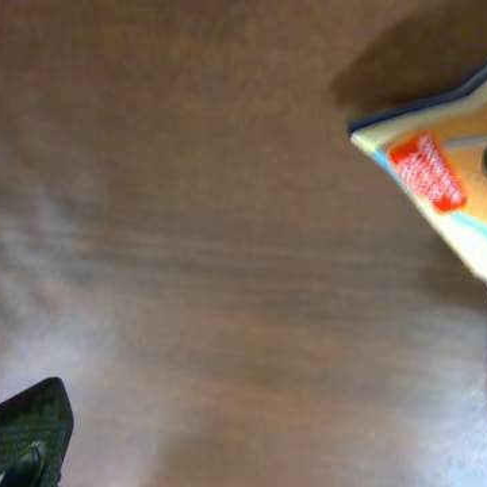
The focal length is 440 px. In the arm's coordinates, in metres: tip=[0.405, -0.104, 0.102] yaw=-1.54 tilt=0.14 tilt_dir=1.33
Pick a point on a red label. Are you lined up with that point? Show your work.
Red label: at (415, 157)
Spot straight below the gripper: (320, 221)
Gap right in the picture ≈ 0.032 m
Gap up in the picture ≈ 0.037 m
Picture right, in the arm's axes = (cos(yaw), sin(yaw)) = (cos(-1.54), sin(-1.54)) = (0.031, -1.000)
Picture up, in the arm's axes = (-sin(yaw), cos(yaw)) = (1.000, 0.031)
Move = gap right × picture right + gap up × picture up = 0.032 × (0.031, -1.000) + 0.037 × (1.000, 0.031) = (0.038, -0.031) m
New position = tip + move = (0.405, -0.104) + (0.038, -0.031) = (0.443, -0.135) m
Length of the move = √(0.038² + (-0.031)²) = 0.049 m
Lined up (within 0.02 m)? 0.049 ≥ 0.02, so no
